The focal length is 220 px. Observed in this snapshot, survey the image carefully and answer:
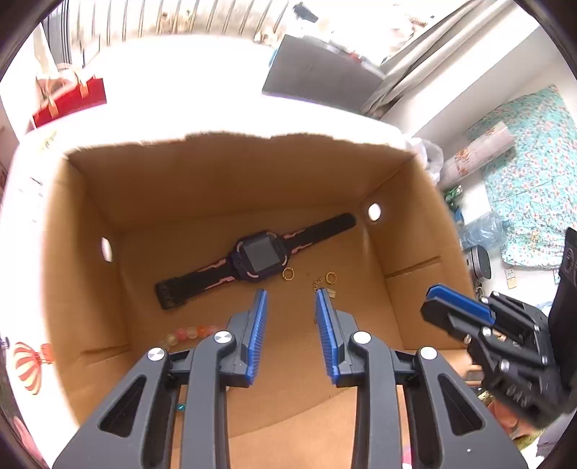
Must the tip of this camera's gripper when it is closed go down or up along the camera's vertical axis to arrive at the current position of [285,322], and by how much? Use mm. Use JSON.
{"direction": "down", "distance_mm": 37}

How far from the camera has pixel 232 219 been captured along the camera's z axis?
0.666ft

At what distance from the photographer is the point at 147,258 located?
0.162 m

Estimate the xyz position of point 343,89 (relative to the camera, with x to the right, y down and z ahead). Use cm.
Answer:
(27.5, -77.4, 89.3)

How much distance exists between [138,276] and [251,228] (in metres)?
0.113

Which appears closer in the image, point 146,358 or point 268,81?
point 146,358

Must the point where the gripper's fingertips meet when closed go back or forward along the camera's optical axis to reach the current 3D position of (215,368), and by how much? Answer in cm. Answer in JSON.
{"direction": "back", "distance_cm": 7.0}

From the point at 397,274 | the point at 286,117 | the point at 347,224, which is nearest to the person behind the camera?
the point at 397,274

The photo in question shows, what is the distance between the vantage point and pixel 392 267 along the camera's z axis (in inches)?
9.02

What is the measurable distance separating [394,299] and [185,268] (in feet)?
0.727

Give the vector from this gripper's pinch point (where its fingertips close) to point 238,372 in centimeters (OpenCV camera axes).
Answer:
(-1.7, 0.8, -6.6)

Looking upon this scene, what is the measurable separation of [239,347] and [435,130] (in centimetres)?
148.3

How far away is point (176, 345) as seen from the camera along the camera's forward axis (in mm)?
154

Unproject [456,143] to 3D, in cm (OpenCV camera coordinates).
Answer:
(116.4, -70.0, 110.0)

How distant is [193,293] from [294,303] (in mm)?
92

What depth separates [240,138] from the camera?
4.66 inches

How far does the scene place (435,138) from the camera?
1074mm

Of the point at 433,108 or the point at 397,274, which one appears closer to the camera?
the point at 397,274

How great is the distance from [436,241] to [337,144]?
0.407ft

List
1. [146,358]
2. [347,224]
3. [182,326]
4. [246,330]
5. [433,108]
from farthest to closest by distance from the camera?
1. [433,108]
2. [347,224]
3. [182,326]
4. [246,330]
5. [146,358]

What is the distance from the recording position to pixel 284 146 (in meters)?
0.137

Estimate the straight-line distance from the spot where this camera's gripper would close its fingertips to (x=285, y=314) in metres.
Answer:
0.074

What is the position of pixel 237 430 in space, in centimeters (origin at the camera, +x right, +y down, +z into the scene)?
(-4.5, 16.4, 14.1)

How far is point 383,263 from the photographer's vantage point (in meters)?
0.241

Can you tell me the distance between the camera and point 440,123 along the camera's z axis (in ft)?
3.083

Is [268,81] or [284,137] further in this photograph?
[268,81]

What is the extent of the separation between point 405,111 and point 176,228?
1.417m
